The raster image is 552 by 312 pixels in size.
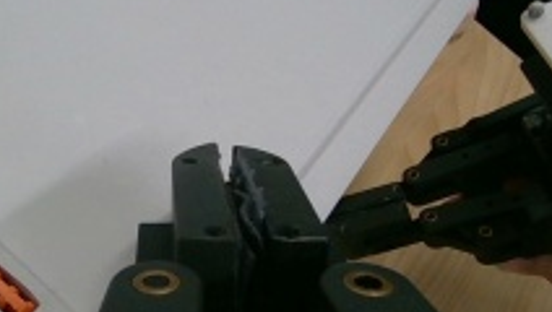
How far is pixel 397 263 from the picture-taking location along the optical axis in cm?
36.2

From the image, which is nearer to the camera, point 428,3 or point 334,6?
point 334,6

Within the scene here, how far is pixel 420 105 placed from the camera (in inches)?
17.93

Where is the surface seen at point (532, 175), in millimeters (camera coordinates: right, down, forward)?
(108, 9, 268)

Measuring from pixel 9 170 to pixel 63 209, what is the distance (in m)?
0.013

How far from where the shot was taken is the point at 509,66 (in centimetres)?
54.1

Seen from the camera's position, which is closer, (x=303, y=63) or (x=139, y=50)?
(x=139, y=50)

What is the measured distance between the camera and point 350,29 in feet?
0.556

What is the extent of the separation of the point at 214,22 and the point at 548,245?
0.567 ft

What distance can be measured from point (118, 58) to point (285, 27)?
5.1cm

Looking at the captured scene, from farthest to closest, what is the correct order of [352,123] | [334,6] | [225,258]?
[334,6] > [352,123] > [225,258]

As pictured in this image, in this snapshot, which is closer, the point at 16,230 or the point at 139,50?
the point at 16,230

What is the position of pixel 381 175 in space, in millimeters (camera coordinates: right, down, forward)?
(68, 14, 397)

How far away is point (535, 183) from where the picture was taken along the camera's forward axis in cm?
26.3

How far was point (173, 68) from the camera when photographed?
13.2 cm

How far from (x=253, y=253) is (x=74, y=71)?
6.2cm

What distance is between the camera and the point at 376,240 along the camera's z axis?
0.272 metres

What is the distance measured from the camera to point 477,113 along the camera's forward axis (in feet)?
1.585

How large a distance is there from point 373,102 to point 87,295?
92mm

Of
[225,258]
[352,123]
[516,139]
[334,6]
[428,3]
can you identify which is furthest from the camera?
[516,139]

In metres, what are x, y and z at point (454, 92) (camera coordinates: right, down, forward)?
(0.137, -0.050, 0.484)

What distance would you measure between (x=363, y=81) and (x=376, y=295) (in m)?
0.096

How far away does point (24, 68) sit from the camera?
11.2 centimetres
